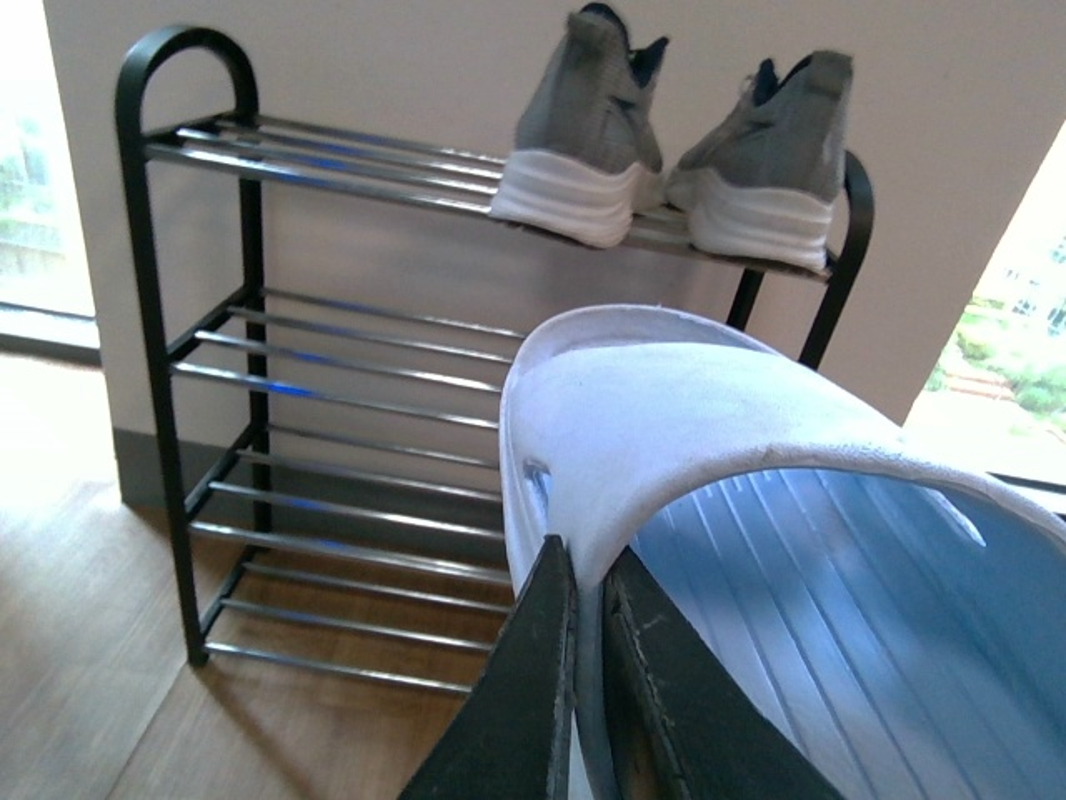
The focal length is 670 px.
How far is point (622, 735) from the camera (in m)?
0.076
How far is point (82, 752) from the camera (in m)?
0.587
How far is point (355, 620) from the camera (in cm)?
76.3
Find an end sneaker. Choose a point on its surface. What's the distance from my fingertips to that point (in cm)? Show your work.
Where the fingertips would meet: at (585, 556), depth ≈ 10.0 cm
End sneaker: at (757, 187), depth ≈ 42.5 cm
Forward = object depth - fingertip depth = 42.5 - 10.0 = 32.5 cm
Right of the fingertips ≈ 13.6 cm
Down from the fingertips ≈ -16.4 cm
Total distance = sqrt(forward^2 + right^2 + down^2) = sqrt(32.5^2 + 13.6^2 + (-16.4)^2) = 38.9 cm
